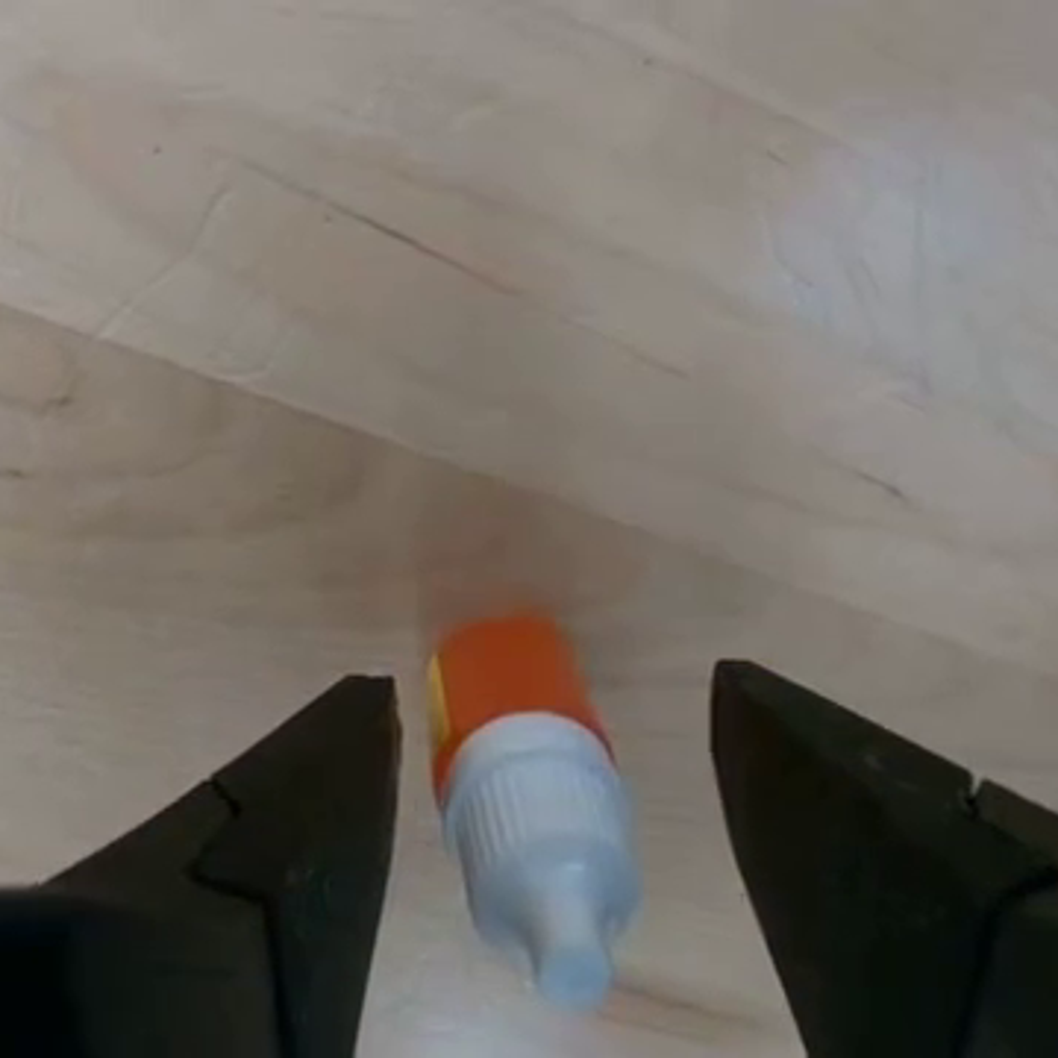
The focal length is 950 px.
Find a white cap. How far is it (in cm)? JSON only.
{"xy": [509, 771], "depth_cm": 9.0}
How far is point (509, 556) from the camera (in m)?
0.109
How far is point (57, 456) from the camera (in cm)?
10.2
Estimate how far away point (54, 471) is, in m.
0.102
